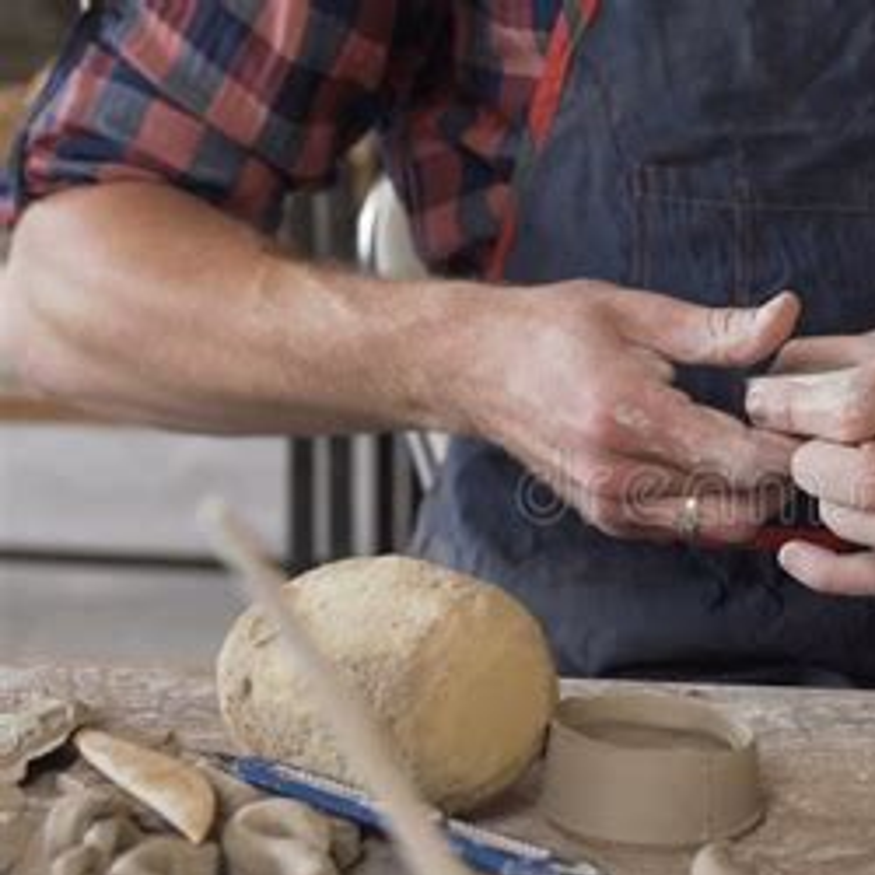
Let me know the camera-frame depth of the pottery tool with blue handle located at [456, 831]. 1.38 meters
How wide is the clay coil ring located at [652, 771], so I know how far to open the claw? 0.08 meters
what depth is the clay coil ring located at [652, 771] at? 1.39 meters
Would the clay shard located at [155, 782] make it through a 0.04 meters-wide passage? yes
